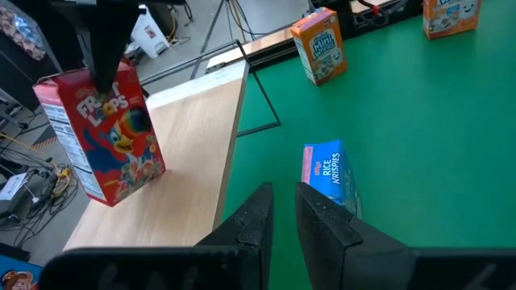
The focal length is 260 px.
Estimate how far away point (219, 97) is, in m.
0.36
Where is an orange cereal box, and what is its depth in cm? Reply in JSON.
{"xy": [316, 31], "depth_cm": 45.0}
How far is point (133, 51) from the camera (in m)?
3.72
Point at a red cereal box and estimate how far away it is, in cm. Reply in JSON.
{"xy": [101, 123], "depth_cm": 23.1}
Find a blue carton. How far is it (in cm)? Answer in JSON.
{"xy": [326, 173], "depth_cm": 23.6}
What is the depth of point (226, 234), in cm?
6.4
